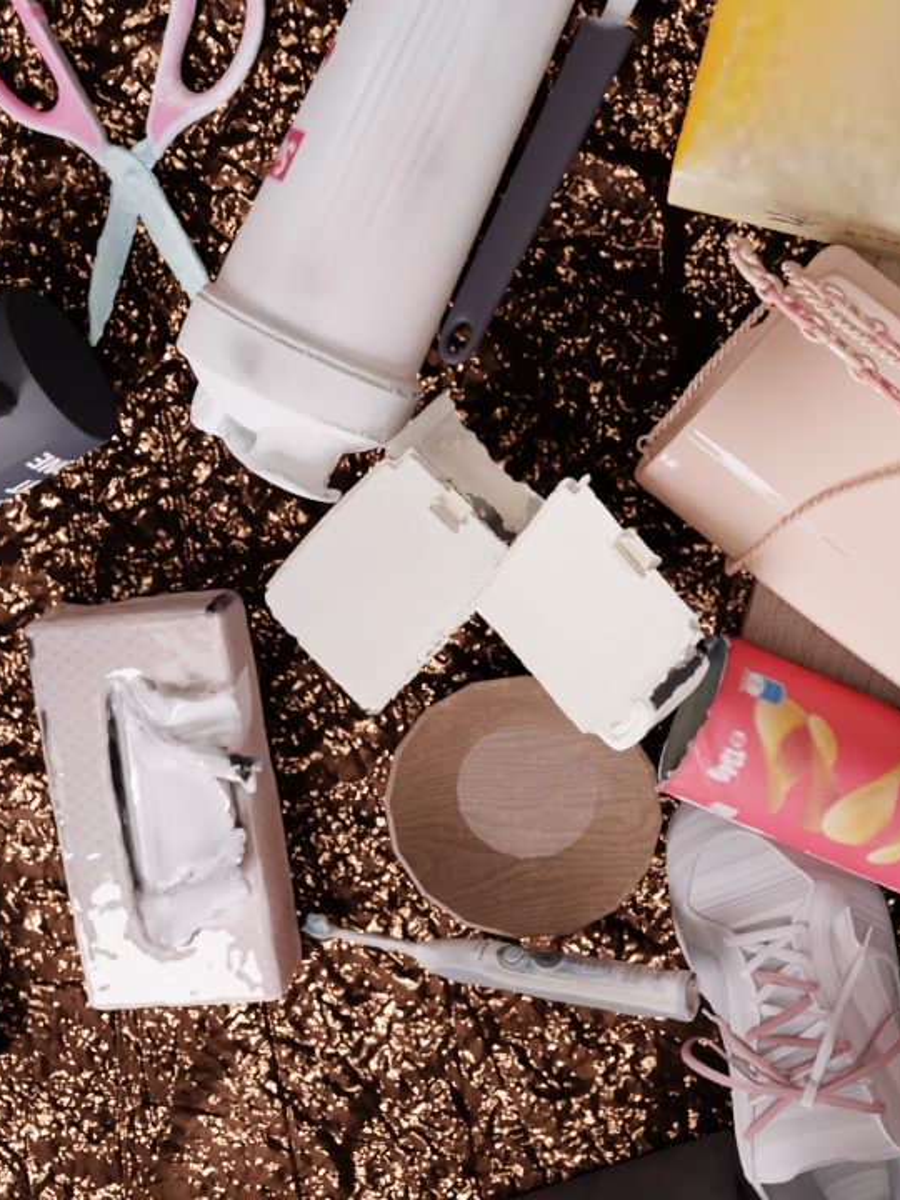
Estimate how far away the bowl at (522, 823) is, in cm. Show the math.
Edges: (384, 807), (661, 807)
Actual size parallel to the image plane ≈ 11.9 cm
Size in pixels = 661 - 384 = 277 px
Focal length ≈ 1530 px
Distance from the camera = focal length × actual size / size in pixels = 1530 × 11.9 / 277 = 65.7 cm
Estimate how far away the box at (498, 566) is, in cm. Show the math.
Edges: (353, 487), (638, 744)
Actual size parallel to the image plane ≈ 13.4 cm
Size in pixels = √((638 - 353)² + (744 - 487)²) = 384 px
Distance from the camera = focal length × actual size / size in pixels = 1530 × 13.4 / 384 = 53.4 cm
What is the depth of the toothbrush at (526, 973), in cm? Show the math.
Edges: (310, 936), (700, 1000)
Actual size parallel to the image plane ≈ 17.0 cm
Size in pixels = √((700 - 310)² + (1000 - 936)²) = 395 px
Distance from the camera = focal length × actual size / size in pixels = 1530 × 17.0 / 395 = 65.8 cm
